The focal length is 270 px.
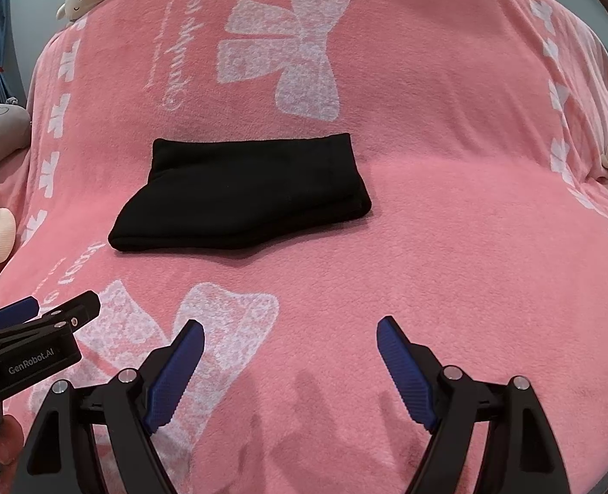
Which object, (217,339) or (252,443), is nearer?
(252,443)

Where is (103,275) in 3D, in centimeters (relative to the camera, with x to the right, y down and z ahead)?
(-24.1, 3.4, 25.0)

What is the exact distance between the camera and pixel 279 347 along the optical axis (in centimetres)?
19.1

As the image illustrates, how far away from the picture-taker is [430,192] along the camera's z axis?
30.0 centimetres

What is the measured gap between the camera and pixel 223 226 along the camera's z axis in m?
0.27

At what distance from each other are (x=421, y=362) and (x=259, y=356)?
0.451 feet

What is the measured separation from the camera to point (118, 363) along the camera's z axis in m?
0.17

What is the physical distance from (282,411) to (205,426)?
0.191 feet

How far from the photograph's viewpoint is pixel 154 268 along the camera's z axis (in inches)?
10.35

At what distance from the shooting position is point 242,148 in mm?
357

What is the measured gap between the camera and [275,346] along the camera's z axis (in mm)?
192

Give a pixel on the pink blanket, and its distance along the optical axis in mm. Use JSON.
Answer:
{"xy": [442, 226], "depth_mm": 250}

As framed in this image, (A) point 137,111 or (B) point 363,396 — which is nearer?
(B) point 363,396

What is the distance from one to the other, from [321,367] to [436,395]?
4.45 inches

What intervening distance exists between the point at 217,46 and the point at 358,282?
1.447ft

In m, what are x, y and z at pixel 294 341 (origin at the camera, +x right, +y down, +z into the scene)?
(-0.007, 0.072, 0.191)

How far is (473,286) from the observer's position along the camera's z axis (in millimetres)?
190

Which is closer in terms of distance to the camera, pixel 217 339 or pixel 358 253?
pixel 217 339
